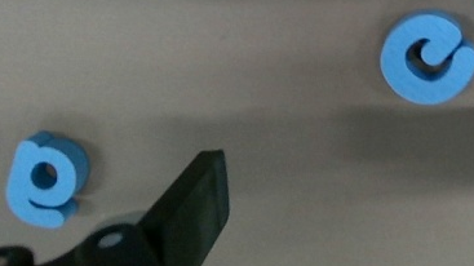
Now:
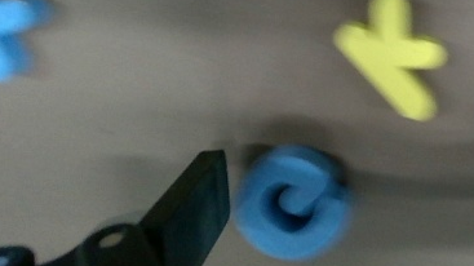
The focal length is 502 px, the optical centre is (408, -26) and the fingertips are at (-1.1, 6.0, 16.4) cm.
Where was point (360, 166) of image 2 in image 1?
out of view
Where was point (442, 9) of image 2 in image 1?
out of view
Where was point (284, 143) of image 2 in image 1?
[410, 11]
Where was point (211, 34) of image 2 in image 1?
out of view
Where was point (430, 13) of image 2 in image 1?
out of view
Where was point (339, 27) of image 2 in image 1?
out of view
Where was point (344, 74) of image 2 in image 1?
out of view
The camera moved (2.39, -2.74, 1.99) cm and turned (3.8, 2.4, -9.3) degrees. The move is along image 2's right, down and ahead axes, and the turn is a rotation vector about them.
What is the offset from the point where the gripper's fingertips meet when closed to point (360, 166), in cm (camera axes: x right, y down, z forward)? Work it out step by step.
Match in image 1: out of view, so can't triangulate
Depth by eye ≈ 14.9 cm
Right of the camera = (x − centre x) × depth ÷ focal length = (360 − 408) × 14.9 ÷ 502 = -1.4 cm
Down from the camera = (y − centre y) × depth ÷ focal length = (166 − (-26)) × 14.9 ÷ 502 = 5.7 cm
From the fingertips = (right, down, depth) − fingertips = (-1.4, 5.7, 14.9) − (-1.1, 6.0, 16.4) = (-0.3, -0.3, -1.5) cm
If I closed now, would that point be between the fingertips? yes
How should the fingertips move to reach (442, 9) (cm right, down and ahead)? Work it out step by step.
Match in image 1: out of view, so can't triangulate
Depth by eye ≈ 14.4 cm
Right of the camera = (x − centre x) × depth ÷ focal length = (442 − 408) × 14.4 ÷ 502 = 1.0 cm
Down from the camera = (y − centre y) × depth ÷ focal length = (9 − (-26)) × 14.4 ÷ 502 = 1.0 cm
From the fingertips = (right, down, depth) − fingertips = (1.0, 1.0, 14.4) − (-1.1, 6.0, 16.4) = (2.1, -5.0, -2.0) cm
If I closed now, would that point be between the fingertips? no
